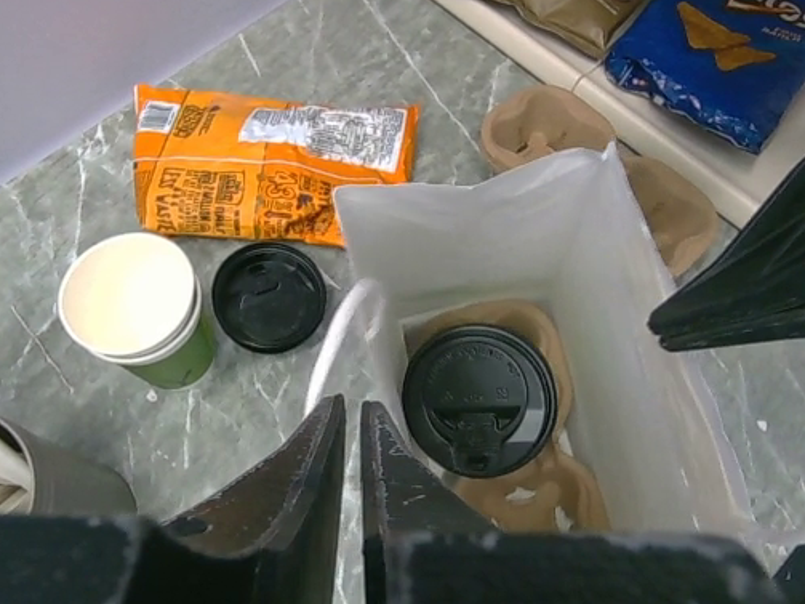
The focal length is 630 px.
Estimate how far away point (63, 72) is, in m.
0.57
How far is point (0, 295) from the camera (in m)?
0.55
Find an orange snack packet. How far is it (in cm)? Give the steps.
Location: (228, 165)
Endpoints: (134, 157), (409, 178)
Size in the image = √((409 − 134)² + (178 − 157)²) = 276 px
True size ≈ 25.0 cm
Depth = focal length × true size / size in the image = 630 × 25.0 / 276 = 57.1 cm
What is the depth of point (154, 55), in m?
0.63
